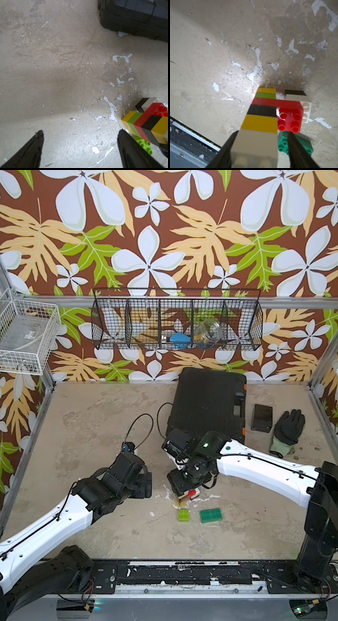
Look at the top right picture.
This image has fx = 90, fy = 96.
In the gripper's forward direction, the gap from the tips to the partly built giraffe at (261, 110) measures 1.9 centimeters.
